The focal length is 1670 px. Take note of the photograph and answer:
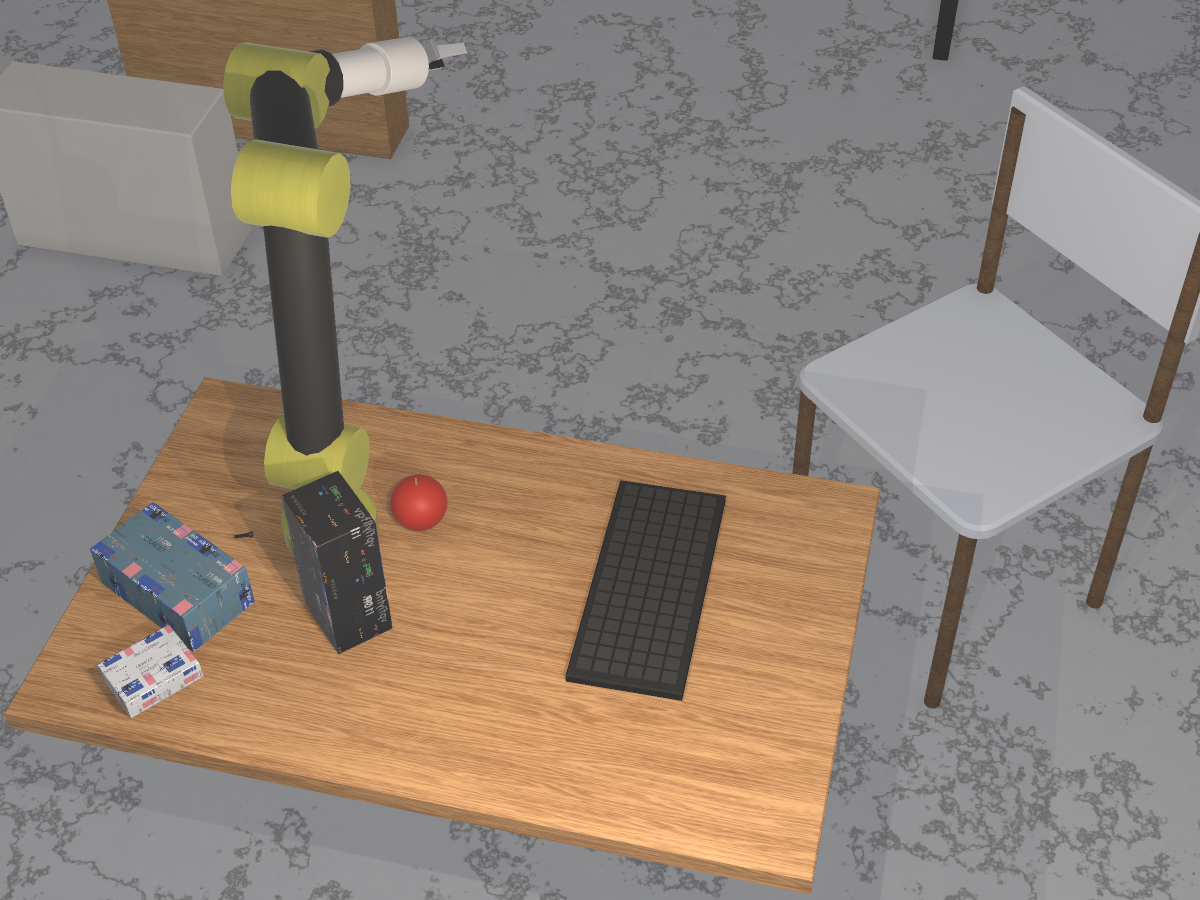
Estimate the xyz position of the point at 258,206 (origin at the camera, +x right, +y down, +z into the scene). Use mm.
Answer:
(-340, -243, 1664)

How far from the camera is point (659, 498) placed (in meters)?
2.006

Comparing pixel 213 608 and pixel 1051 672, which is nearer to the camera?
pixel 213 608

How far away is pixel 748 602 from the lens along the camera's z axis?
1.914m

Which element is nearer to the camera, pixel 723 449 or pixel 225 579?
pixel 225 579

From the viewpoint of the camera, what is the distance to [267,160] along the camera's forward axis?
5.439 ft

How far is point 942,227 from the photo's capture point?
12.158 ft

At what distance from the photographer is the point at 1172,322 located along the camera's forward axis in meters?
2.487

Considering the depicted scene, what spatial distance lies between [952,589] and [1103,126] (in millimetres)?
1818

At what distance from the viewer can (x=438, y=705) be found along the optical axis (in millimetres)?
1819

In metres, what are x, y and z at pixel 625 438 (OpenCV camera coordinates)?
(0.050, -0.022, 3.257)

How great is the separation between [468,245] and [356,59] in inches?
68.51

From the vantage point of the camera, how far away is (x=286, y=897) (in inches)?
101.18

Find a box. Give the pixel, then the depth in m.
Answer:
(150, 671), 1.823 m

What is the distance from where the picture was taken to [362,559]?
1.790 m

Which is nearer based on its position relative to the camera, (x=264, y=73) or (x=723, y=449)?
(x=264, y=73)

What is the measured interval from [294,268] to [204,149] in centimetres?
183.3

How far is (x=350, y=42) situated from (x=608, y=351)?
94.2cm
